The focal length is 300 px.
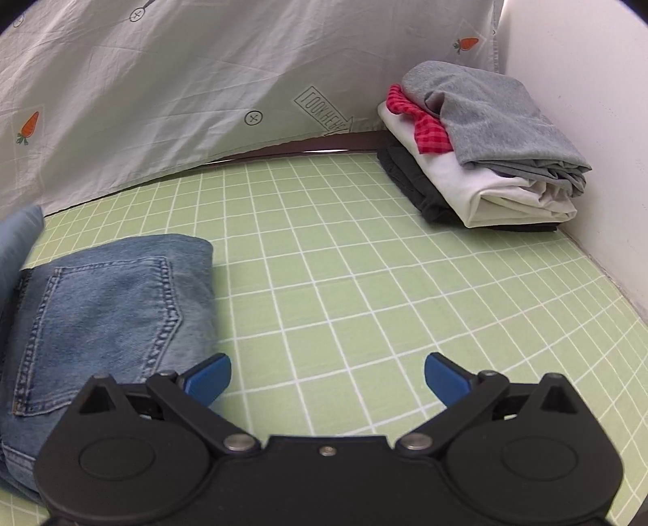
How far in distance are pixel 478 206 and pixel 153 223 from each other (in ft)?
1.299

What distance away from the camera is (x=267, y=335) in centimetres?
22.6

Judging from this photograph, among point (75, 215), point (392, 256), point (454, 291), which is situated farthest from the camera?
point (75, 215)

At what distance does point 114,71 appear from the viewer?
11.16 inches

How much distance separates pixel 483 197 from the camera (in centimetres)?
28.7

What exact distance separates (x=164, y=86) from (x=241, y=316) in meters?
0.395

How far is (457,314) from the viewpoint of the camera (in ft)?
0.826

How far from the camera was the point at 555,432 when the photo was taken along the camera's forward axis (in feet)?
0.155

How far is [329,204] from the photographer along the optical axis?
38.2 cm

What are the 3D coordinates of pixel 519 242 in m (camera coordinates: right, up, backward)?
(0.260, 0.052, -0.353)

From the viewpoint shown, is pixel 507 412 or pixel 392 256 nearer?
pixel 507 412

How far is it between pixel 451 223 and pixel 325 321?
233 millimetres

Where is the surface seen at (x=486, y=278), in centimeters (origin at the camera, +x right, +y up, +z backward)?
(16.7, 0.2, -29.2)

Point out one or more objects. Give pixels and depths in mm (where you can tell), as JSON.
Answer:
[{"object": "jeans", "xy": [101, 308], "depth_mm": 175}, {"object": "white wall", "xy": [587, 101]}, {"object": "white printed sheet", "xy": [182, 89], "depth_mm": 359}]

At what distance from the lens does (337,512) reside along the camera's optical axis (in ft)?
0.125

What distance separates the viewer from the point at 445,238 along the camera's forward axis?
13.43 inches

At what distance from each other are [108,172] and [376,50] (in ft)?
1.625

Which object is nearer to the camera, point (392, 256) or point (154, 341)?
point (154, 341)
